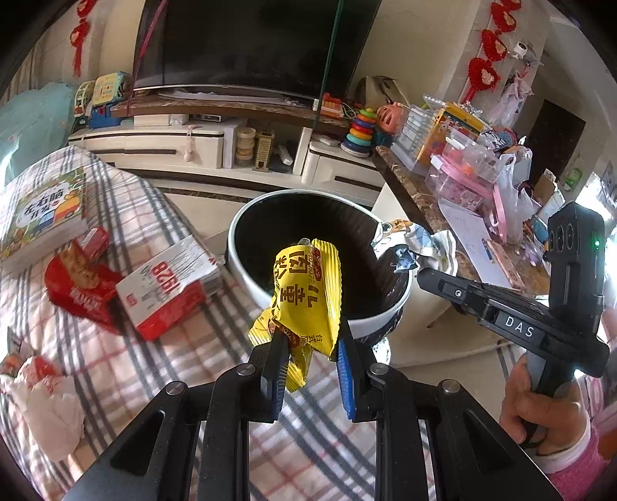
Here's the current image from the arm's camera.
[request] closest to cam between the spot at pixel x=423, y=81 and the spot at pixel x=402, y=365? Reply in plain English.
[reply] Out of the spot at pixel x=423, y=81 and the spot at pixel x=402, y=365, closest to the camera is the spot at pixel x=402, y=365.
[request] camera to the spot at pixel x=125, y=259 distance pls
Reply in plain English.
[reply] In camera coordinates, the spot at pixel x=125, y=259 has a depth of 191 millimetres.
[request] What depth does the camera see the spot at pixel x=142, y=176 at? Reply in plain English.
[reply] The spot at pixel x=142, y=176 has a depth from the camera of 1007 millimetres.
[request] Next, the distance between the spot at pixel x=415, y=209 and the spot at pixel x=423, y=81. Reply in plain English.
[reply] In the real scene, the spot at pixel x=415, y=209 and the spot at pixel x=423, y=81 are separated by 1130 millimetres, point to point.
